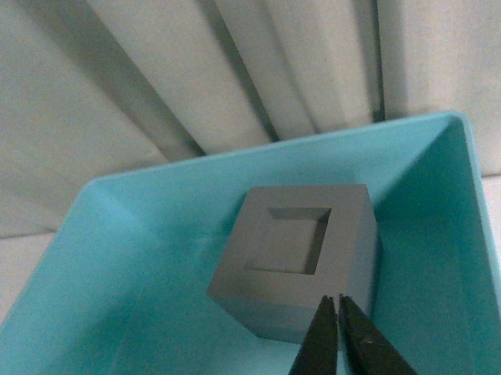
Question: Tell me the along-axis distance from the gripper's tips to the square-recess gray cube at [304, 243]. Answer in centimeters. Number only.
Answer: 12.3

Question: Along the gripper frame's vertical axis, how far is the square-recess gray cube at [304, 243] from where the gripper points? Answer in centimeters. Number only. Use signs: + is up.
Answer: -6.1

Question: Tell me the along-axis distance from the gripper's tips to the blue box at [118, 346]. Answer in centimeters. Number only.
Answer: 16.1

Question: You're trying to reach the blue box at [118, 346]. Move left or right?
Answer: left

